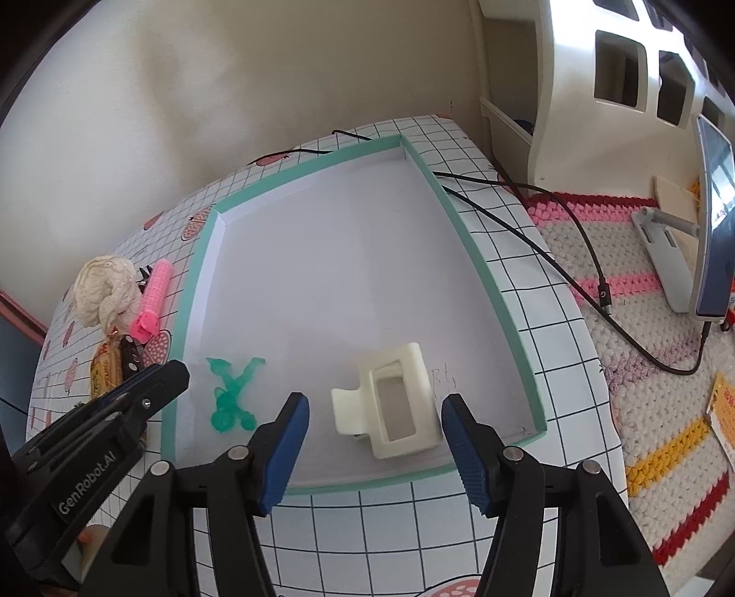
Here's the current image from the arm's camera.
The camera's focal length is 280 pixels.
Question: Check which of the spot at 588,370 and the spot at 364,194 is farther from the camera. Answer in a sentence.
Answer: That's the spot at 364,194.

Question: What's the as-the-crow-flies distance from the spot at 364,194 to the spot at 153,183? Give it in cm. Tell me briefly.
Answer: Close to 52.9 centimeters.

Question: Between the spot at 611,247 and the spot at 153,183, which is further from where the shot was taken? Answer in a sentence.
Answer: I'd go with the spot at 153,183.

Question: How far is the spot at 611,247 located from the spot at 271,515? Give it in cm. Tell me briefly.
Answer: approx 33.4 centimeters

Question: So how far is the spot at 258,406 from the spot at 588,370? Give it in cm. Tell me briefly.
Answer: Estimated: 21.5 centimeters.

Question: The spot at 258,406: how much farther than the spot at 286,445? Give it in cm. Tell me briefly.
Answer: Something like 8.9 centimeters.

